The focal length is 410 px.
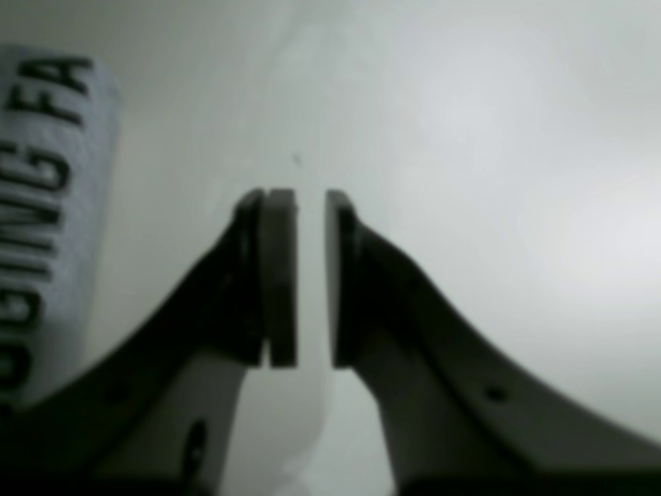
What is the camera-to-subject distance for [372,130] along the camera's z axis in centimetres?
25.5

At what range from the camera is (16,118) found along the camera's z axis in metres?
0.182

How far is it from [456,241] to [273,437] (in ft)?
0.487

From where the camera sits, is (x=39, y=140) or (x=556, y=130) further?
(x=556, y=130)

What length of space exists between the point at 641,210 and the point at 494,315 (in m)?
0.113

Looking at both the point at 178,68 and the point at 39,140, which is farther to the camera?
the point at 178,68

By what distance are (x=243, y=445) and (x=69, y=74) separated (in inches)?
7.98

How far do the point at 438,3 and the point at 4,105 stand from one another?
26.0cm

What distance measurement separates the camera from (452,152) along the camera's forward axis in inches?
10.05

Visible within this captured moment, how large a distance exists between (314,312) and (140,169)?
134mm

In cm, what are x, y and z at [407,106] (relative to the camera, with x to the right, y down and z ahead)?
(4.7, -8.8, 26.0)

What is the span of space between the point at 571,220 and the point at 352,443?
180mm

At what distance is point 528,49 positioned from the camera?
0.273m

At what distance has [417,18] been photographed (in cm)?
27.3

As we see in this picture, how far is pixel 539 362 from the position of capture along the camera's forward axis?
233 mm

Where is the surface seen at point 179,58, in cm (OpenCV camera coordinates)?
(-9.6, -12.0, 25.7)

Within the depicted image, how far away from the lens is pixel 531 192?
253mm

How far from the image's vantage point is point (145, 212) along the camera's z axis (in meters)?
0.235

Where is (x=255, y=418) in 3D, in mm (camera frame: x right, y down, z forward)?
(-40, 91, 216)

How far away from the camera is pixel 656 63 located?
27.5 centimetres
